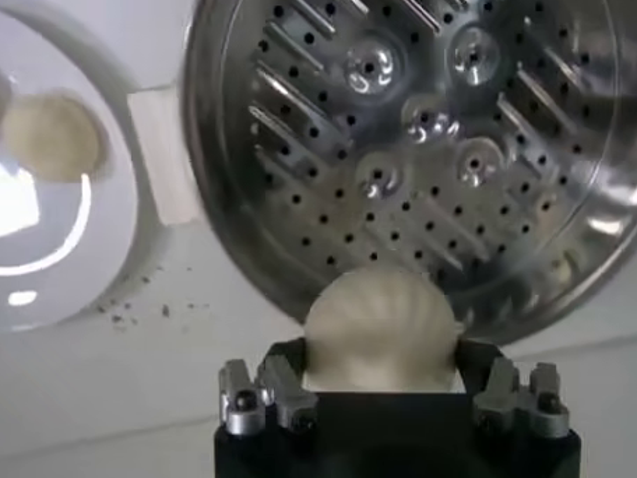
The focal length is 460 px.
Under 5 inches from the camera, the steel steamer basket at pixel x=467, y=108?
Nope

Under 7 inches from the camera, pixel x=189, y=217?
Nope

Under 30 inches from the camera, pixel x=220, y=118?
Yep

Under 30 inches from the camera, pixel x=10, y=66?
Yep

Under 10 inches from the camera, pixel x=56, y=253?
Nope

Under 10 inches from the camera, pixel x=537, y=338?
Nope

